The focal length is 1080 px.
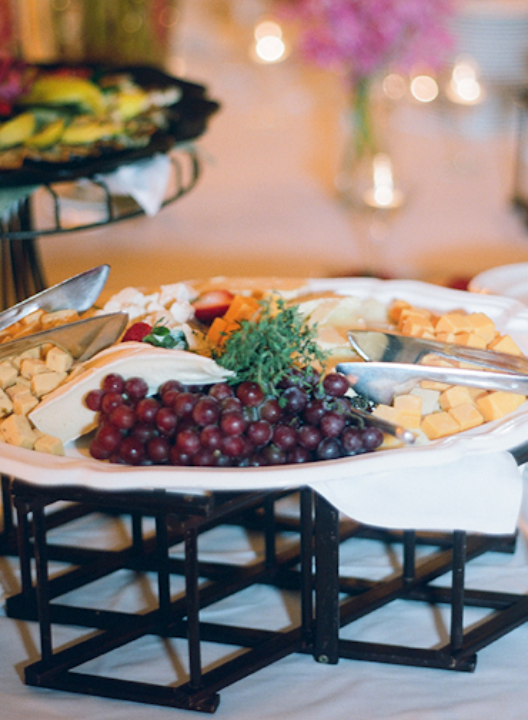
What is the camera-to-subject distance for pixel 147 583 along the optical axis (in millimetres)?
1381

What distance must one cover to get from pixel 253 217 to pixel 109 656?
1.63 m

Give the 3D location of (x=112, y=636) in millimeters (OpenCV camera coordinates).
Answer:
(-171, 311, 1225)

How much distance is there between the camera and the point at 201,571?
138cm

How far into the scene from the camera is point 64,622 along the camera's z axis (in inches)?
50.9

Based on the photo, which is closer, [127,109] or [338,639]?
[338,639]

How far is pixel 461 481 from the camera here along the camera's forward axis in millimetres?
1072

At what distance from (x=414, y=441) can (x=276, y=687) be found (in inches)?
13.0

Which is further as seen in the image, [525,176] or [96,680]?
[525,176]

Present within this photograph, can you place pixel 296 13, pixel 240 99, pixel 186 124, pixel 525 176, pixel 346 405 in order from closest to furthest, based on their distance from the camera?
pixel 346 405 < pixel 186 124 < pixel 296 13 < pixel 525 176 < pixel 240 99

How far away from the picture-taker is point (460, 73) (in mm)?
2870

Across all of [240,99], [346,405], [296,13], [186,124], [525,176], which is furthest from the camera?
[240,99]

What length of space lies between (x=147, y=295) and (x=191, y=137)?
0.40 m

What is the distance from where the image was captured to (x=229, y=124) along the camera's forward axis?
3363mm

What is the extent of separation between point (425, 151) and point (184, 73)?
0.99 m

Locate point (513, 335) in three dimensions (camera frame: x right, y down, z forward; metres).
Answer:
(0.30, -0.03, 1.32)

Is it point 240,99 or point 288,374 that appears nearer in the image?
point 288,374

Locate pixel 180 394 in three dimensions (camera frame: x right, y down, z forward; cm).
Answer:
(-8, 3, 108)

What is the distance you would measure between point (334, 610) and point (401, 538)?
264mm

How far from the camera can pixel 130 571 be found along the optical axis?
1.41m

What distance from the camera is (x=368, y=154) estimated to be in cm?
263

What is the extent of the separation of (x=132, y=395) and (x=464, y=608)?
1.65 feet

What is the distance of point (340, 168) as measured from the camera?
285 cm
